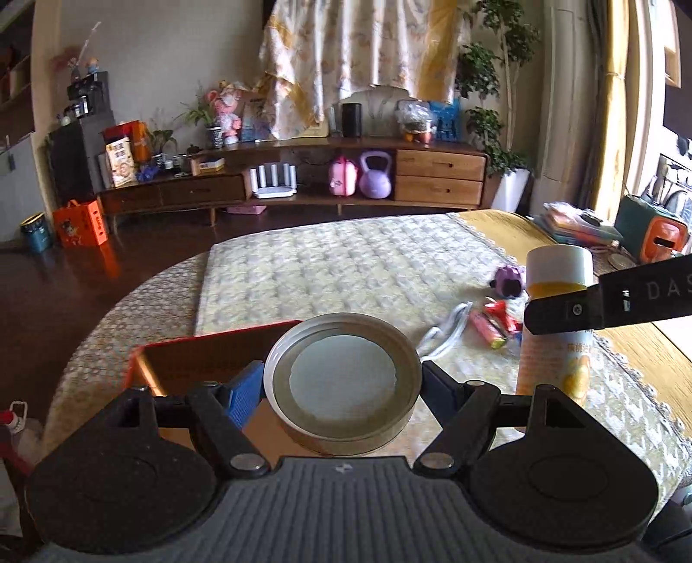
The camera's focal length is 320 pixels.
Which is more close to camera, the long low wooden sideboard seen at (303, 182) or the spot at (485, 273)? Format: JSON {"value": "spot at (485, 273)"}
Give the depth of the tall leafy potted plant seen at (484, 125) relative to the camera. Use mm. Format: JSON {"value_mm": 1552}
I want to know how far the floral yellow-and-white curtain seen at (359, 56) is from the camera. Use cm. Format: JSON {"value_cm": 146.8}
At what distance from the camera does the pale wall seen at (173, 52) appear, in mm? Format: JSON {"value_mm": 1483}
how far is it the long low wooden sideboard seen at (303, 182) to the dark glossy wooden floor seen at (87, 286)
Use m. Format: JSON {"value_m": 1.452}
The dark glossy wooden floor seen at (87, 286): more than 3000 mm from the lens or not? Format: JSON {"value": false}
